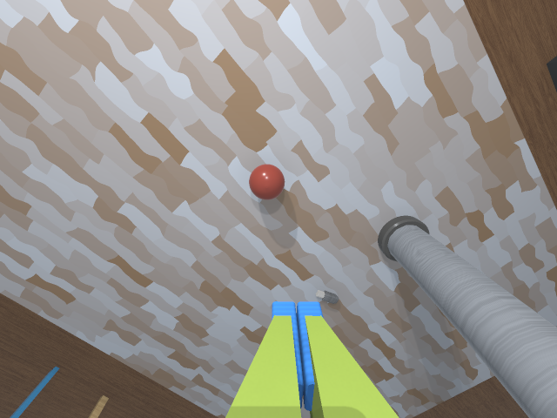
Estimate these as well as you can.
1. Which one is more in the foreground, the plug at x=327, y=296 or the ball at x=266, y=182?
The ball.
2. What's the camera depth reading for the surface at x=338, y=10?
315 mm.
3. Is the surface at x=111, y=111 further back in the scene than the surface at x=208, y=252?
No.
4. I'd like the distance from the camera to the surface at x=331, y=165.
391 mm.
5. Which object has the greater depth, the surface at x=70, y=316 or the surface at x=288, y=179?
The surface at x=70, y=316.
6. Distance of the surface at x=291, y=136 from the lens?
371 mm.
